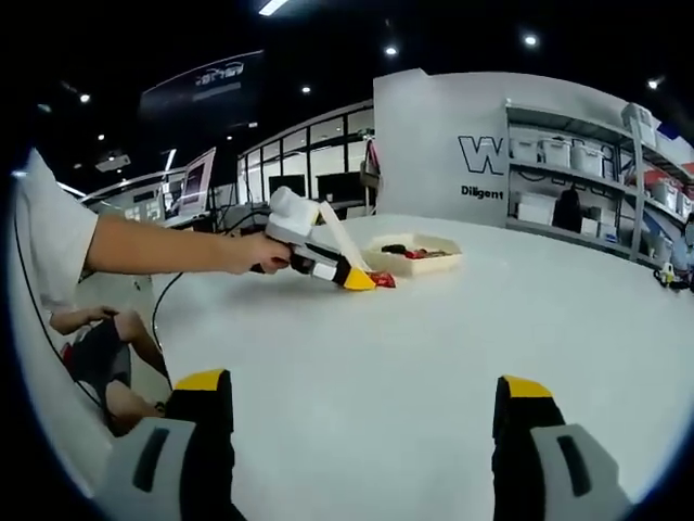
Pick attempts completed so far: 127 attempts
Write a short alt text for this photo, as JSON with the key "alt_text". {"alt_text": "A person's arm reaches over a white table holding a gripper with a yellow tip near a red item, with storage shelves in the background."}
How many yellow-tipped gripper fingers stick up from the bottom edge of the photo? There are two yellow-tipped gripper fingers at the bottom edge.
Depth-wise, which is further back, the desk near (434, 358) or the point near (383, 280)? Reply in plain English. The point near (383, 280) is further away.
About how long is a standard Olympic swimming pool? 50 metres
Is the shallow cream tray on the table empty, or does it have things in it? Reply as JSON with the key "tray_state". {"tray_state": "has things in it"}
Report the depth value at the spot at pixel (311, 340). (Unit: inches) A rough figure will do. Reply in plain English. The spot at pixel (311, 340) sits about 9 in away.
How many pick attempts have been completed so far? So far, 127 pick attempts have been completed.
